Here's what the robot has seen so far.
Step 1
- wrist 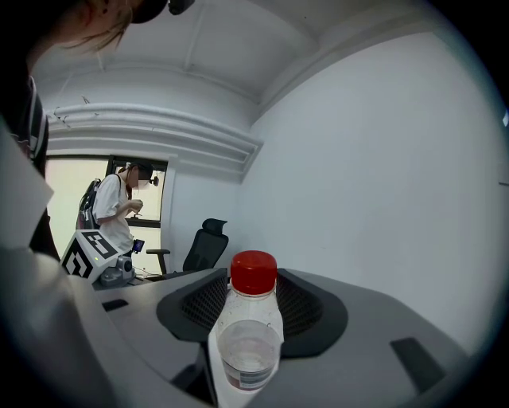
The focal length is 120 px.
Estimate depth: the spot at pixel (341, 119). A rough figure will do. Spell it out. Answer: Fifty-nine centimetres
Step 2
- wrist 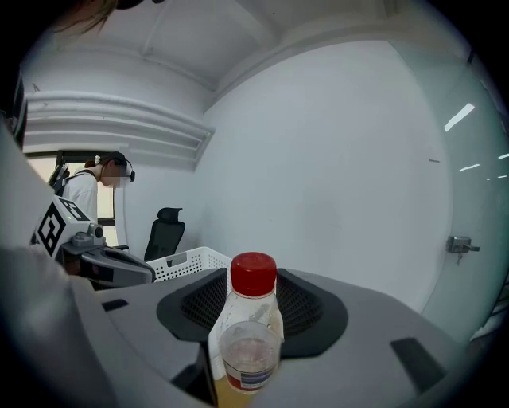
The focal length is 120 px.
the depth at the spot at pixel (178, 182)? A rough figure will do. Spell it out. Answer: One hundred fifty centimetres
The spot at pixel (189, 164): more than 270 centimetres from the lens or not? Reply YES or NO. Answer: NO
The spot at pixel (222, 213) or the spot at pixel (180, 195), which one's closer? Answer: The spot at pixel (222, 213)
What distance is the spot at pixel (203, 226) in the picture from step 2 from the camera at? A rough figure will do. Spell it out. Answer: One hundred forty-nine centimetres
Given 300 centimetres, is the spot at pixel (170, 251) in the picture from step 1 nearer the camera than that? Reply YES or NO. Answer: YES
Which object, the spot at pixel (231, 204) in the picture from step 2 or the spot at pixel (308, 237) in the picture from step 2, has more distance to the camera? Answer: The spot at pixel (231, 204) in the picture from step 2
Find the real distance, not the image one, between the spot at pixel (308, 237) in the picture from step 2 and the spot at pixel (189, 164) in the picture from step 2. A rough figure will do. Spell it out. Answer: One hundred seventy-six centimetres
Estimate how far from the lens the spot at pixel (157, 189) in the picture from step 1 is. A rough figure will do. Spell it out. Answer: One hundred forty-five centimetres
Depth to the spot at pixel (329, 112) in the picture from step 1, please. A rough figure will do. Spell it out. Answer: Sixty-six centimetres
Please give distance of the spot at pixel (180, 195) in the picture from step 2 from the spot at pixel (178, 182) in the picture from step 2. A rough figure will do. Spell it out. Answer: Eighteen centimetres
